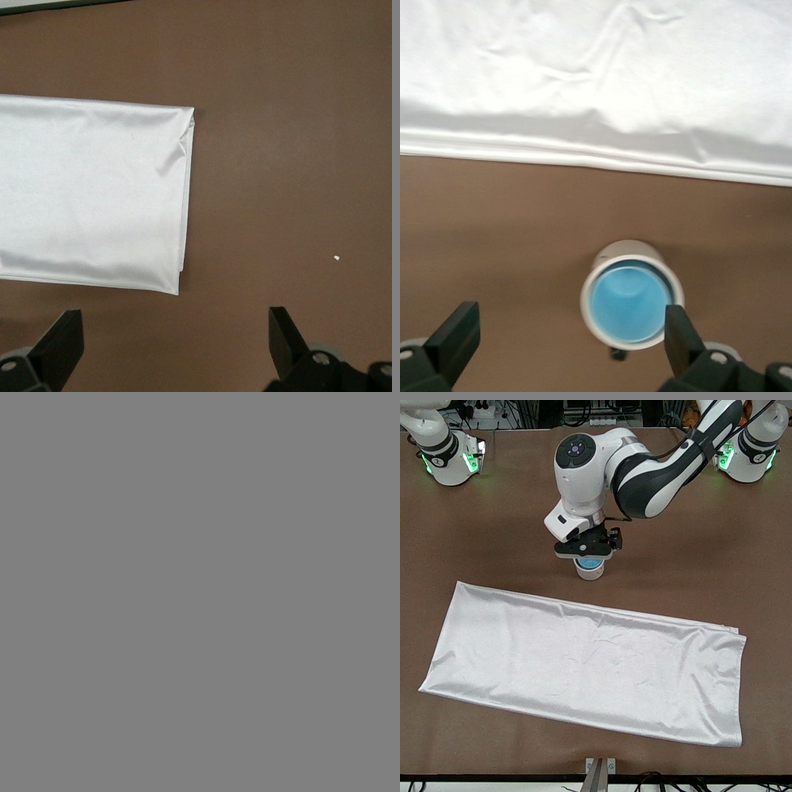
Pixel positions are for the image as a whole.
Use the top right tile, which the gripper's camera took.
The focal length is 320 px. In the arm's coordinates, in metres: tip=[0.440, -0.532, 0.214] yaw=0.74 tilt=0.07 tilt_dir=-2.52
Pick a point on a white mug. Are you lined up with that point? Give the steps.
White mug: at (632, 294)
Where the gripper would land: (597, 236)
Error right in the picture ≈ 0.042 m
Error up in the picture ≈ -0.063 m
Picture right, in the arm's axes = (cos(yaw), sin(yaw)) = (cos(0.74), sin(0.74)) = (0.738, 0.674)
Picture up, in the arm's axes = (-sin(yaw), cos(yaw)) = (-0.674, 0.738)
Move = error right × picture right + error up × picture up = 0.042 × (0.738, 0.674) + (-0.063) × (-0.674, 0.738) = (0.073, -0.018) m
Goal = tip + move = (0.440, -0.532) + (0.073, -0.018) = (0.513, -0.550) m
Length of the move = √(0.073² + (-0.018)²) = 0.075 m
Lined up (within 0.02 m)? 0.075 ≥ 0.02, so no
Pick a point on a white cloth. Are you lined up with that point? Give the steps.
White cloth: at (590, 74)
Where the gripper would land: (597, 236)
Error right in the picture ≈ -0.004 m
Error up in the picture ≈ 0.190 m
Picture right, in the arm's axes = (cos(yaw), sin(yaw)) = (cos(0.74), sin(0.74)) = (0.738, 0.674)
Picture up, in the arm's axes = (-sin(yaw), cos(yaw)) = (-0.674, 0.738)
Move = error right × picture right + error up × picture up = -0.004 × (0.738, 0.674) + 0.190 × (-0.674, 0.738) = (-0.131, 0.138) m
Goal = tip + move = (0.440, -0.532) + (-0.131, 0.138) = (0.309, -0.394) m
Length of the move = √((-0.131)² + 0.138²) = 0.190 m
Lined up (within 0.02 m)? 0.190 ≥ 0.02, so no
